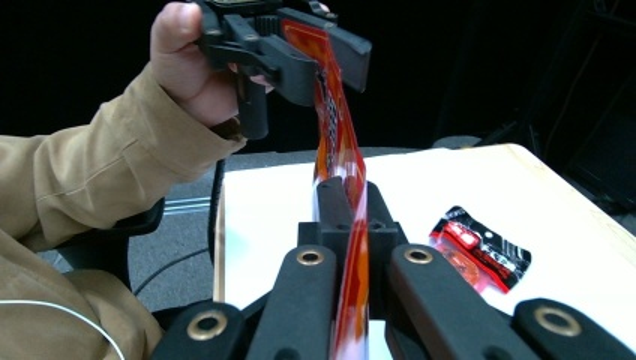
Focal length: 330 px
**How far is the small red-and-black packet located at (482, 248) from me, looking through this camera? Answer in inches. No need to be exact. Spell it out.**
Sixteen inches.

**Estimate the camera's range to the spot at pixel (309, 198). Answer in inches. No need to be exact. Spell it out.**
Nineteen inches.

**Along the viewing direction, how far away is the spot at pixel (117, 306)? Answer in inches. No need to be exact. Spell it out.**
Fifteen inches.

